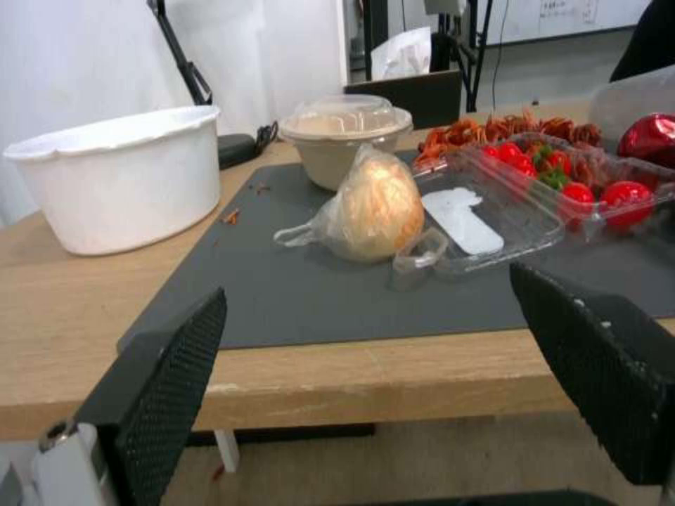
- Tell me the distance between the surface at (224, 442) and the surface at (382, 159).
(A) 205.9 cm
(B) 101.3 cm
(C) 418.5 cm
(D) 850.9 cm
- B
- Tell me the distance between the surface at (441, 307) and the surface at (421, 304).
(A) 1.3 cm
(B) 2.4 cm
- A
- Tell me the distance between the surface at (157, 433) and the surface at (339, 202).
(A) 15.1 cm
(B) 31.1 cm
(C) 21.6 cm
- C
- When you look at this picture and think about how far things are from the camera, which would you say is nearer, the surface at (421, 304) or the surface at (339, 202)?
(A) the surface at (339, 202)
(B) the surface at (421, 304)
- B
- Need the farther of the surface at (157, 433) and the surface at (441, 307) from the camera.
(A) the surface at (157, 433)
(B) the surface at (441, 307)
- B
